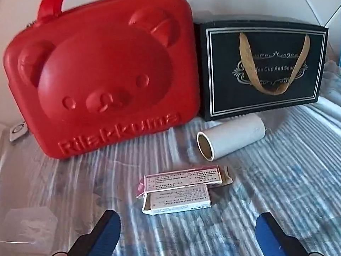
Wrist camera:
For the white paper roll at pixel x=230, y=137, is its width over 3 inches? Nope
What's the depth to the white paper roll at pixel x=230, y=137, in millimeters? ~302 millimeters
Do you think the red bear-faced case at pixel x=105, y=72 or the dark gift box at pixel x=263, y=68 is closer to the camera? The red bear-faced case
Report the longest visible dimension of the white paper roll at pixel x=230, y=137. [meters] ~0.107 meters
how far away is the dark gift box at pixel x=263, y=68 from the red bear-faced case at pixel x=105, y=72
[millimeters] ~261 millimeters
